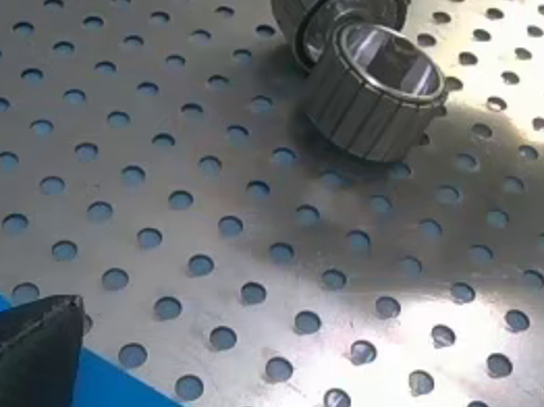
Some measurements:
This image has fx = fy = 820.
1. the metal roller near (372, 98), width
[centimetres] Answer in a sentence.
The real-world width of the metal roller near (372, 98) is close to 3.4 cm.
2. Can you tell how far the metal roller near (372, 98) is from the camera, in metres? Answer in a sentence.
From the lens, the metal roller near (372, 98) is about 0.211 m away.
